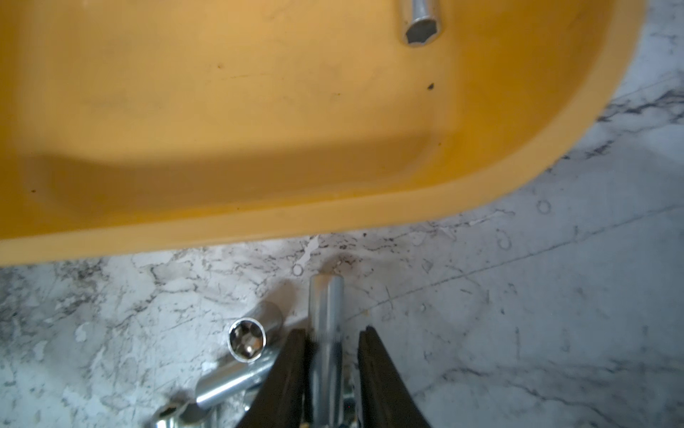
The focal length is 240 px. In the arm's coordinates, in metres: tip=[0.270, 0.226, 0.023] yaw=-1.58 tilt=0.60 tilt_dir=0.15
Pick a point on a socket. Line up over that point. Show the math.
Socket: pixel (326, 314)
Spot straight below the gripper: (335, 345)
Error right in the picture ≈ -0.003 m
Error up in the picture ≈ 0.014 m
Picture right, in the arm's axes = (cos(yaw), sin(yaw)) = (cos(-1.58), sin(-1.58)) = (-0.009, -1.000)
Picture up, in the arm's axes = (-sin(yaw), cos(yaw)) = (1.000, -0.009)
Move = error right * picture right + error up * picture up = -0.003 * (-0.009, -1.000) + 0.014 * (1.000, -0.009) = (0.014, 0.003) m
New position = tip + move = (0.270, 0.226) + (0.014, 0.003) = (0.284, 0.229) m
Length of the move = sqrt(0.014^2 + 0.003^2) = 0.014 m
Lined up already (within 0.02 m)? 0.014 < 0.02, so yes
